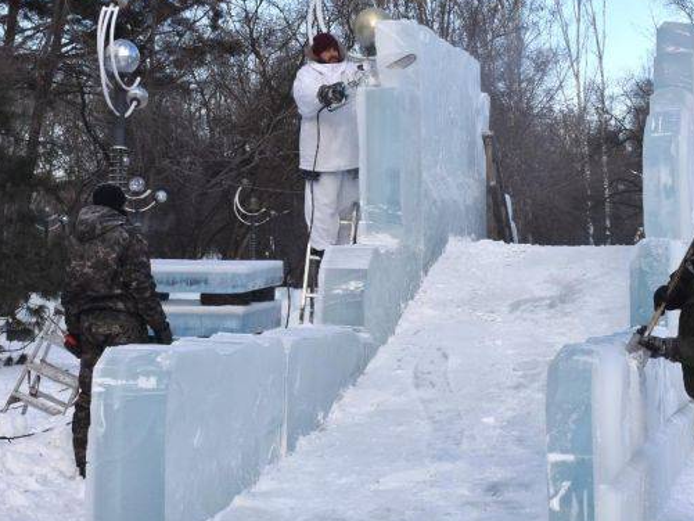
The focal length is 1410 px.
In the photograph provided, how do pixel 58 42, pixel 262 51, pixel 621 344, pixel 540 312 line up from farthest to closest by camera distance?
1. pixel 262 51
2. pixel 58 42
3. pixel 540 312
4. pixel 621 344

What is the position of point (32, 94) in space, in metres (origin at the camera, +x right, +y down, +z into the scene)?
(-5.91, -3.12, 26.64)

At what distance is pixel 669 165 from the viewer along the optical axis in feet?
31.4

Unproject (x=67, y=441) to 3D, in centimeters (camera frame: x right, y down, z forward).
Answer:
(-175, 113, 890)

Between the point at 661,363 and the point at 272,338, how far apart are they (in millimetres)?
2133

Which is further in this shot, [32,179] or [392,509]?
[32,179]

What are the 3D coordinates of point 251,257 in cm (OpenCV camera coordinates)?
(-243, -9, 3594)

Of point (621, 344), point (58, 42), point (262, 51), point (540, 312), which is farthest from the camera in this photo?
point (262, 51)

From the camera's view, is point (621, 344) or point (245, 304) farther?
point (245, 304)

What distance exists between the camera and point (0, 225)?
603 inches

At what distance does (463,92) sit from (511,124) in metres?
22.9

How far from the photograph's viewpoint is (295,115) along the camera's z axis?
31.4 metres

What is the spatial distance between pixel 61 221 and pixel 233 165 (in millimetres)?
15516

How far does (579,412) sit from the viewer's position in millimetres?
5775

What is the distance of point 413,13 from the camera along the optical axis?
32098mm

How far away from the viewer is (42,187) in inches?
611

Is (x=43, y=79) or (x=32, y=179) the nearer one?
(x=32, y=179)

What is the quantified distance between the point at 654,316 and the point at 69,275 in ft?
11.1

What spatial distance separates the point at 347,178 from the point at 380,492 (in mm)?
4540

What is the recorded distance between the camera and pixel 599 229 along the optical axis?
3998 cm

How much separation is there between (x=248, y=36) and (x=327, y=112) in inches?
909

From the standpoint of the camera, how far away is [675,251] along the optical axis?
9149 millimetres

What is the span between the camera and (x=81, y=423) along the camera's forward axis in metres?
8.14
